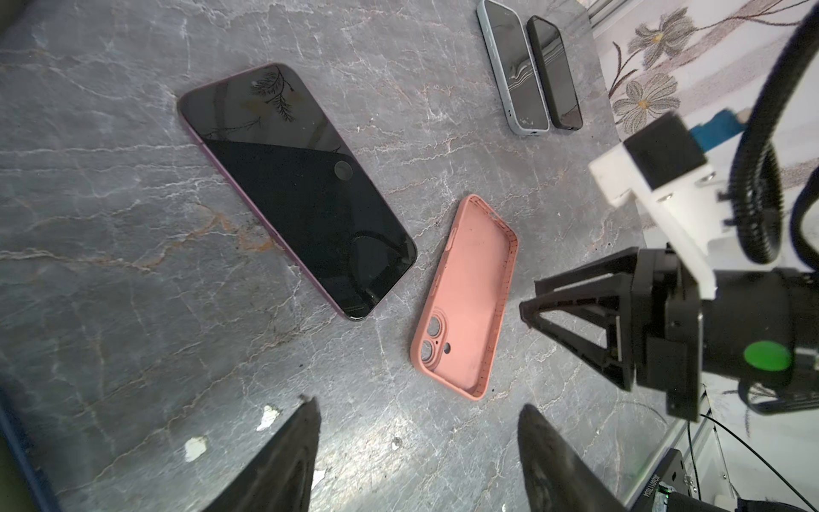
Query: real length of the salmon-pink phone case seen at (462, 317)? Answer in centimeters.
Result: 15.1 cm
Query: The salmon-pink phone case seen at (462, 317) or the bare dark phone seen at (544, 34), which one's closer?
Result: The salmon-pink phone case
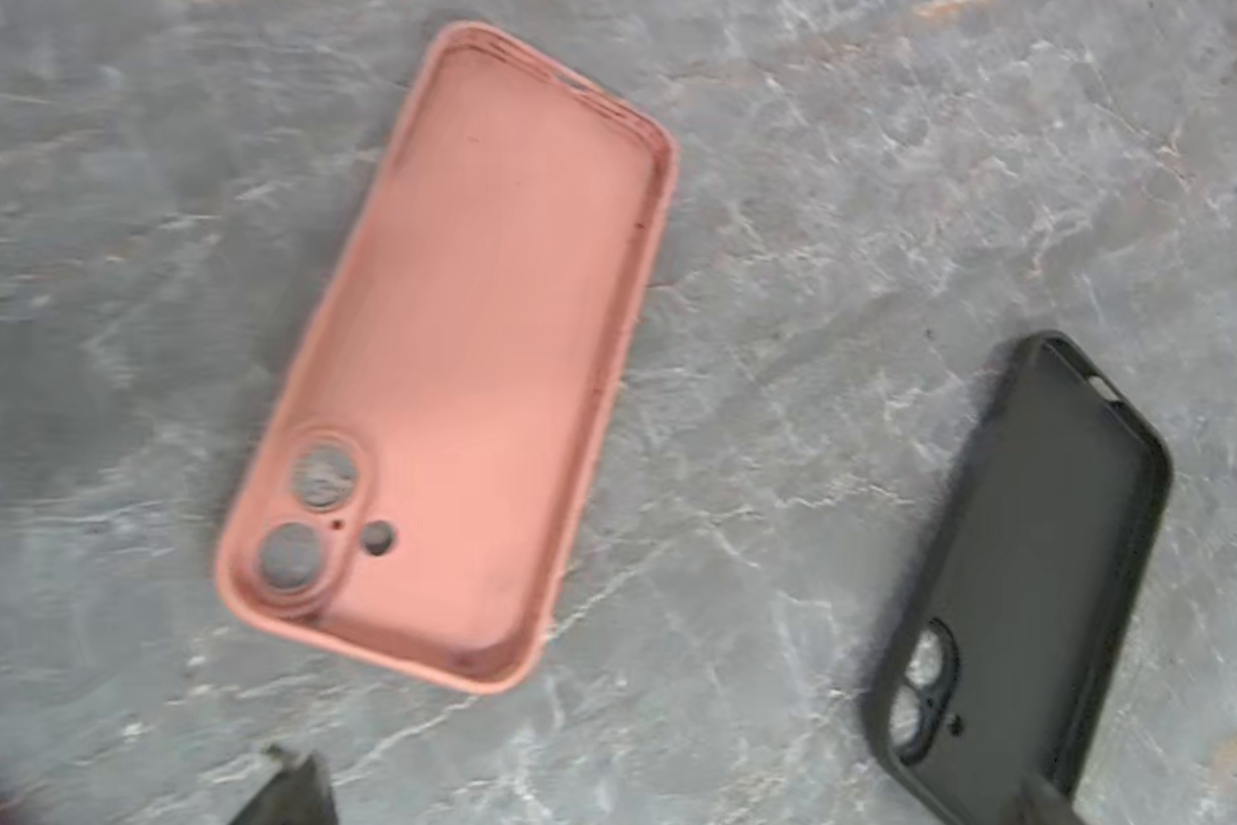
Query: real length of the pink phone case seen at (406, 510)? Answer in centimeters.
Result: 15.2 cm
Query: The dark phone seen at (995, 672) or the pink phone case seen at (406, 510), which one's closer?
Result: The pink phone case
